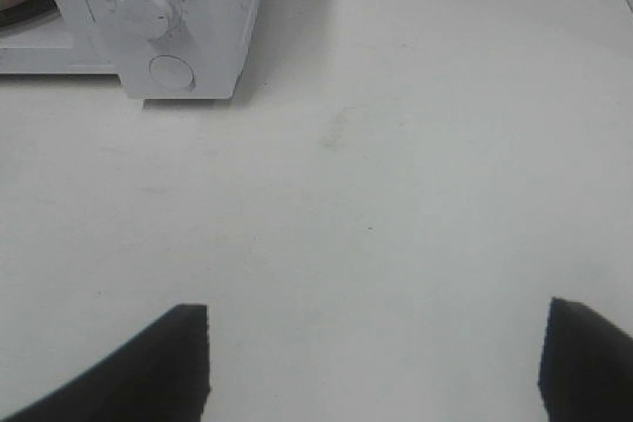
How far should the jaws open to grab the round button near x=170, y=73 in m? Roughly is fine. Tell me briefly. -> The real-world width of the round button near x=170, y=73 is close to 0.04 meters.
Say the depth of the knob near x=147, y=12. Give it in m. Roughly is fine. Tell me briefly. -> The knob near x=147, y=12 sits 0.43 meters from the camera.
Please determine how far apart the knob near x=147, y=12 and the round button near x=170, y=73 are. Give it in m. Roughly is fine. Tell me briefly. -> Straight-line distance, the knob near x=147, y=12 to the round button near x=170, y=73: 0.07 meters.
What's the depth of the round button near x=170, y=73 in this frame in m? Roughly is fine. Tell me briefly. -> From where the picture was taken, the round button near x=170, y=73 is about 0.49 meters away.
